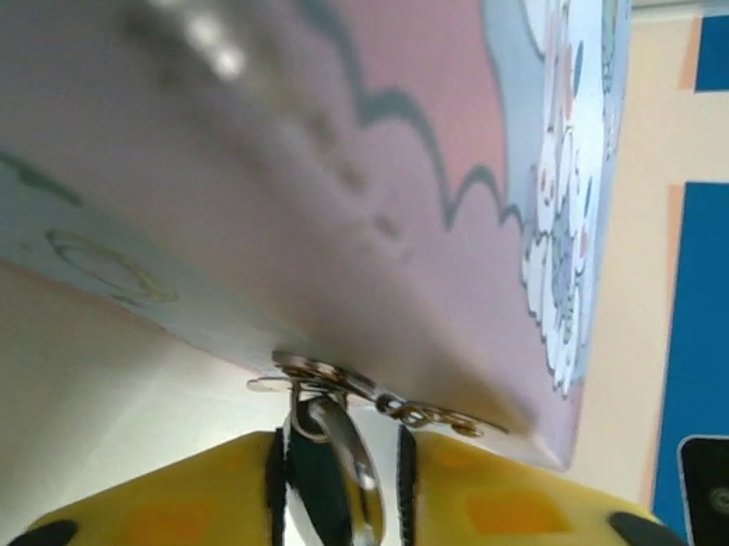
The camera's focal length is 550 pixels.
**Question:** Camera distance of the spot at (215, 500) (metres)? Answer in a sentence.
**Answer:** Relative to the camera, the spot at (215, 500) sits at a depth of 0.069 metres.

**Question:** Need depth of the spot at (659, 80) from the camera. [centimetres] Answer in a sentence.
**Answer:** From the lens, the spot at (659, 80) is about 68.3 centimetres away.

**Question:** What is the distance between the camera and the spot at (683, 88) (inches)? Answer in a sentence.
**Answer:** The camera sees the spot at (683, 88) at a depth of 26.4 inches.

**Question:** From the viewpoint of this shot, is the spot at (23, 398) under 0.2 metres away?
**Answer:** Yes

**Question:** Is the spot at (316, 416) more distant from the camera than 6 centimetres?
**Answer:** Yes

